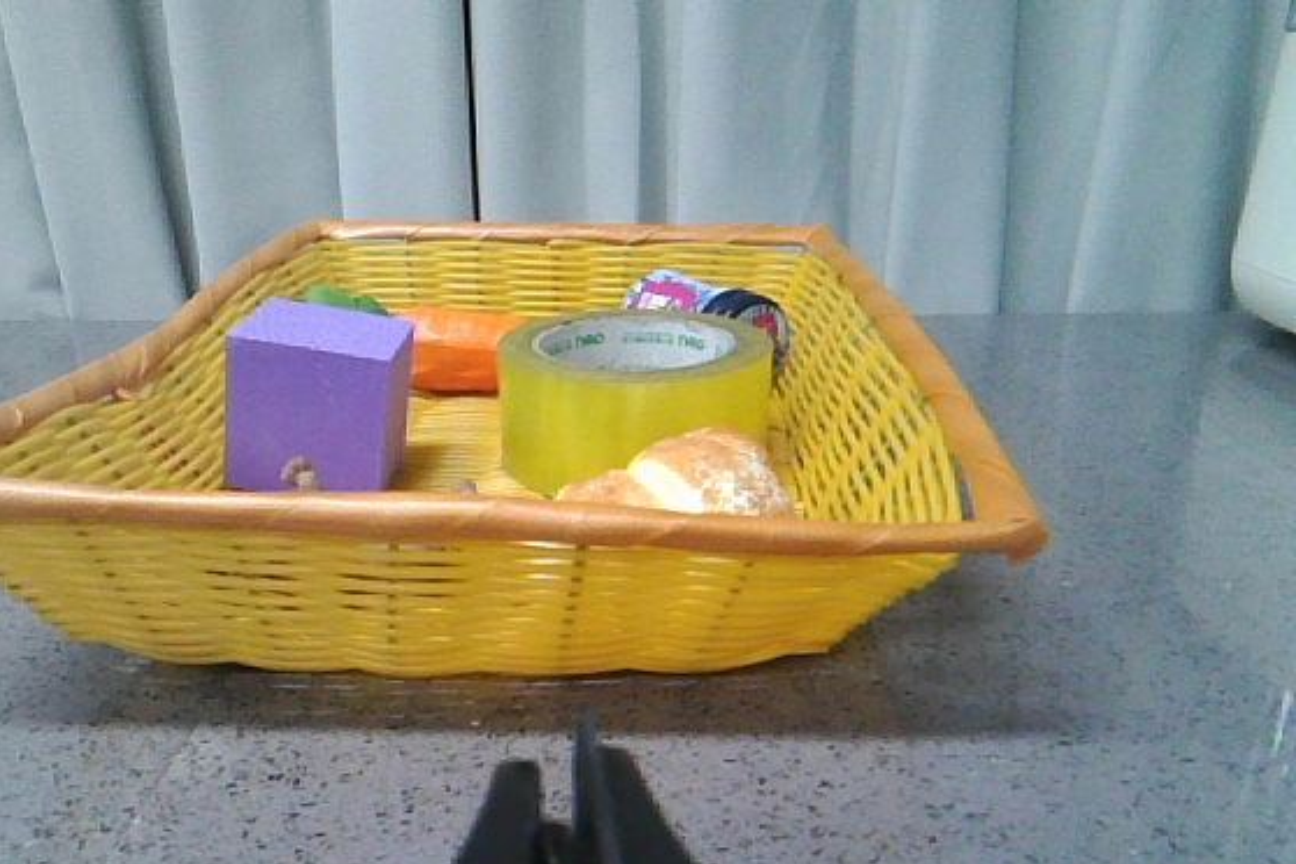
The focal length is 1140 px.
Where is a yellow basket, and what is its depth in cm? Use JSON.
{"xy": [437, 588], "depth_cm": 28.0}
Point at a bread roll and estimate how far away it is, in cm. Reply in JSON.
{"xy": [693, 477], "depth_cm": 31.7}
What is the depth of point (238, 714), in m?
0.31
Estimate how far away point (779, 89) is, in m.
0.70
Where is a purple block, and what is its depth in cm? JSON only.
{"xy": [319, 391], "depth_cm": 41.3}
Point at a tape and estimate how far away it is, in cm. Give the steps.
Pixel: (637, 391)
Edge pixels: (500, 415), (771, 361)
Size in pixels = √((771 − 500)² + (415 − 361)²) = 276 px
True size ≈ 10.6 cm
Distance = focal length × true size / size in pixels = 1140 × 10.6 / 276 = 43.8 cm
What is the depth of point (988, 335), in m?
0.69
